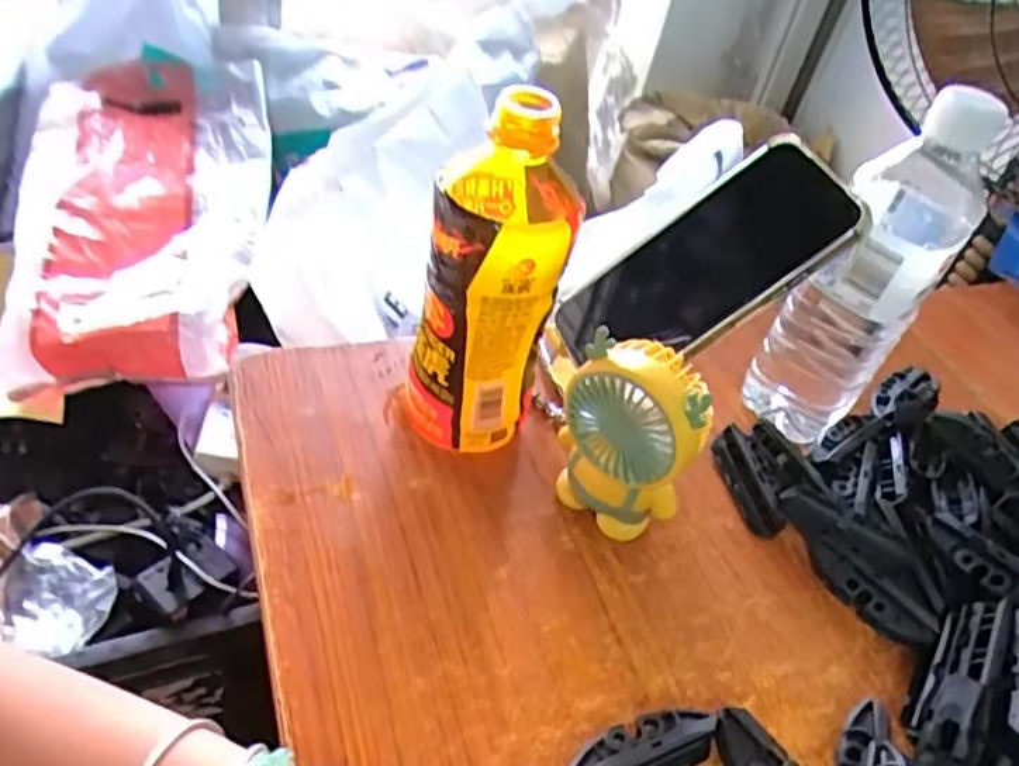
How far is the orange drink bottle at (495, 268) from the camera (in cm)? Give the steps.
Edge pixels: (525, 85), (472, 452)
Real span ~ 18.9 cm
Span in the image = sqrt((525 - 472)**2 + (452 - 85)**2) = 371 px
Focal length ~ 790 px
Distance from the camera = focal length * real span / span in the image = 790 * 18.9 / 371 = 40.2 cm
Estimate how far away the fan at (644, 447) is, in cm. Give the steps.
Edge pixels: (681, 353), (602, 532)
Real span ~ 9.7 cm
Span in the image = sqrt((681 - 602)**2 + (532 - 353)**2) = 196 px
Distance from the camera = focal length * real span / span in the image = 790 * 9.7 / 196 = 39.1 cm
